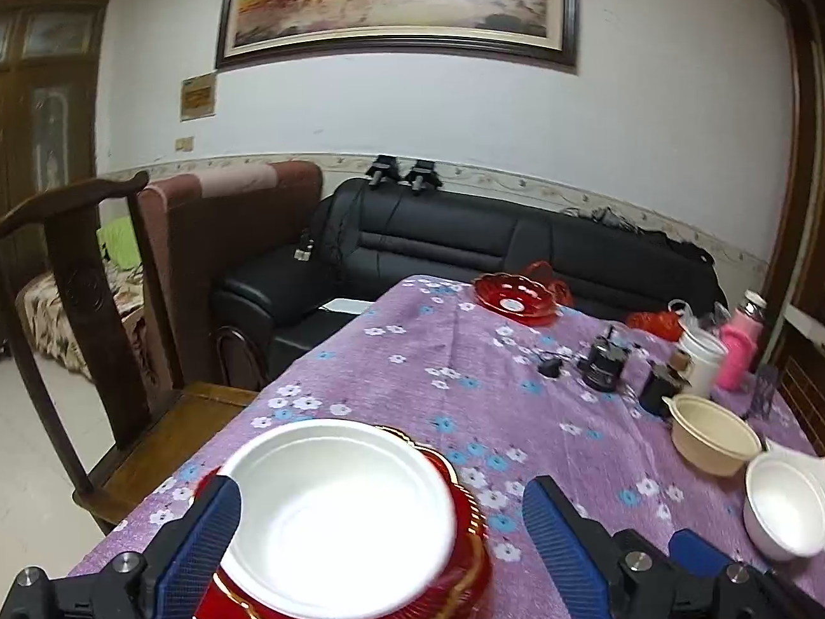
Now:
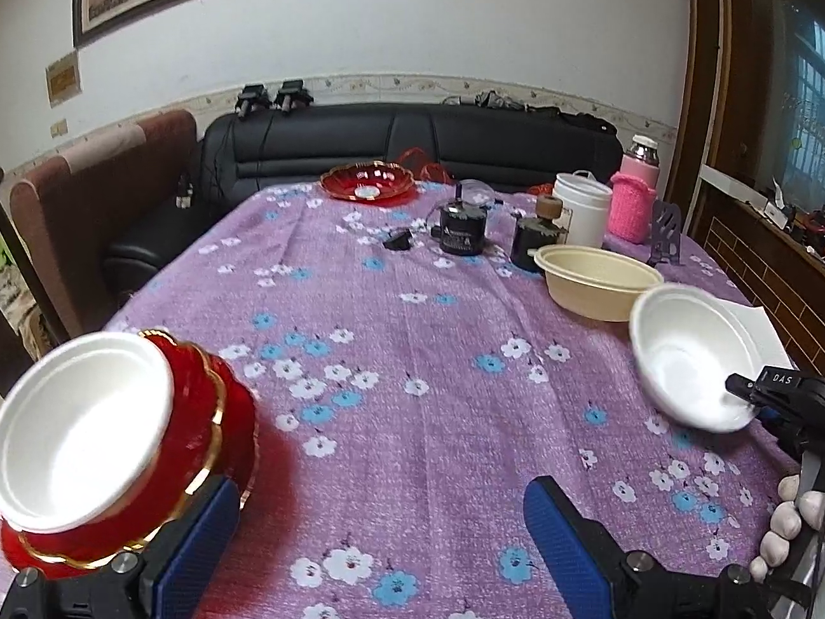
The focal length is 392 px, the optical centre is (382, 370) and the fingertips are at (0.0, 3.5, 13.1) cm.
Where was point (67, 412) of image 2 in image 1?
[288, 483]
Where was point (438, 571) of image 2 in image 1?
out of view
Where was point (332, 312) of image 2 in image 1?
[505, 430]
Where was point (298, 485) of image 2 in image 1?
[491, 583]
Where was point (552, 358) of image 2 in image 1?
[671, 497]
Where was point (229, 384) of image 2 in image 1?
[465, 498]
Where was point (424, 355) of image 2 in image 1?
[582, 484]
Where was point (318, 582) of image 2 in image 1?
out of view
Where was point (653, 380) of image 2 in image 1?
[761, 528]
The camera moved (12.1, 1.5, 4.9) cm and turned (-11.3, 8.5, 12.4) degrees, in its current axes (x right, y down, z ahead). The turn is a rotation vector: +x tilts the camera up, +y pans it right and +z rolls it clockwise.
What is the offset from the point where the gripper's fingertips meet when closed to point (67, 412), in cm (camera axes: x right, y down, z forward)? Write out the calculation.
Same point in image 1: (288, 483)
Lens distortion: too large to triangulate
Estimated depth ≈ 19.0 cm
Right of the camera ≈ -20.2 cm
Down from the camera ≈ 2.7 cm
From the fingertips = (right, down, depth) - fingertips = (-20.2, 2.7, 19.0) - (0.0, 3.5, 13.1) = (-20.2, -0.8, 5.9) cm
Would closing now pinch that exact spot? no
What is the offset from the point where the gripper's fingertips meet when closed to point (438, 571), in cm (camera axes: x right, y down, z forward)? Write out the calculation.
Same point in image 1: out of view, so can't triangulate
Estimated depth ≈ 19.6 cm
Right of the camera ≈ 3.1 cm
Down from the camera ≈ 11.2 cm
From the fingertips = (right, down, depth) - fingertips = (3.1, 11.2, 19.6) - (0.0, 3.5, 13.1) = (3.1, 7.7, 6.5) cm
Would closing now pinch that exact spot? no
